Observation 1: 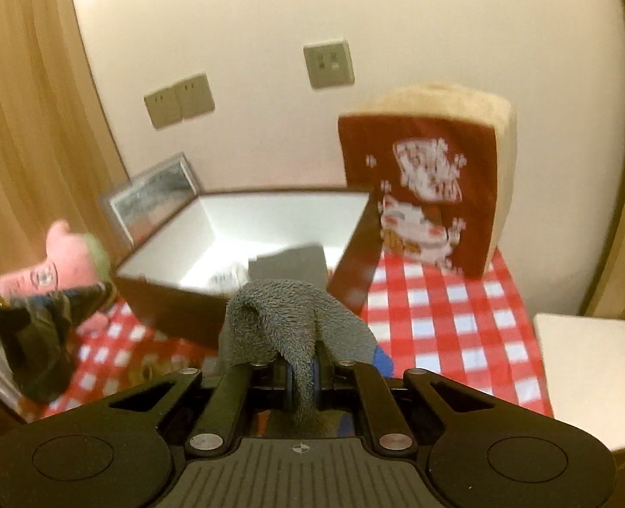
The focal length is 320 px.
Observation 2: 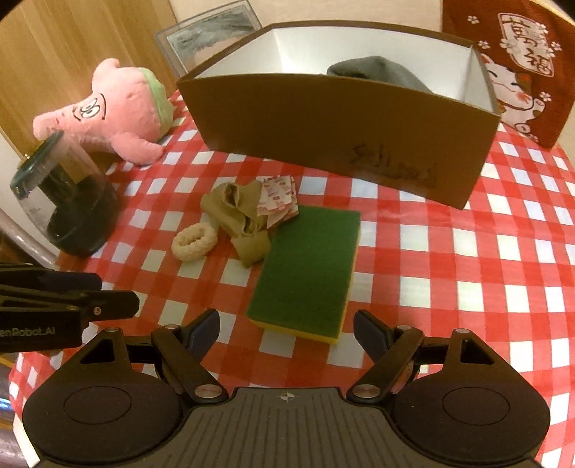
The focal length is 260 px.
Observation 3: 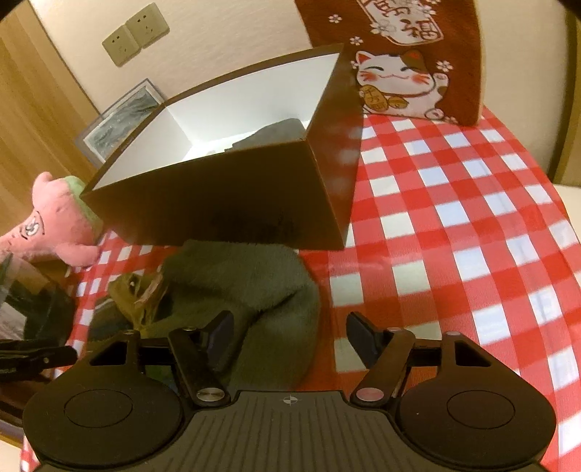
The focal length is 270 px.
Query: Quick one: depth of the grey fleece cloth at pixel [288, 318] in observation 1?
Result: Maybe 11.2 centimetres.
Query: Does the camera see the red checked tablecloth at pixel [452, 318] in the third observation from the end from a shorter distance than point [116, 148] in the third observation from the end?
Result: Yes.
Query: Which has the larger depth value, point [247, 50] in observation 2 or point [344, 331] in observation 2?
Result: Point [247, 50] in observation 2 sits farther back.
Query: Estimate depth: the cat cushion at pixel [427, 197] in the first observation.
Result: Somewhere near 40.3 centimetres.
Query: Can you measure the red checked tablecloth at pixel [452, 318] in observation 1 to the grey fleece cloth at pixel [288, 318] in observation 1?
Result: Estimated: 32.8 centimetres.
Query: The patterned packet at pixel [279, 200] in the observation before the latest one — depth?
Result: It's about 22.4 centimetres away.
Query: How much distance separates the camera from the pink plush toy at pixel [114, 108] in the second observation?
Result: It's about 29.5 centimetres away.
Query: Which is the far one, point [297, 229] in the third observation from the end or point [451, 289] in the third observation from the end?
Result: That's point [297, 229] in the third observation from the end.
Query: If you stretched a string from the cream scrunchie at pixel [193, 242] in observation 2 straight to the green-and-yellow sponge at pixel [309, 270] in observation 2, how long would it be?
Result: My estimate is 12.6 centimetres.
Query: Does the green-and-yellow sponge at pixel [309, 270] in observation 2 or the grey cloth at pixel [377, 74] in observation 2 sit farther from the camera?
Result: I'd go with the grey cloth.
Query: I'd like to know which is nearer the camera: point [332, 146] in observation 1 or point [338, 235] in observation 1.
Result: Point [338, 235] in observation 1 is the nearer one.
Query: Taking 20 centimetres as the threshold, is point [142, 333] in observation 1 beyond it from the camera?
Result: Yes.
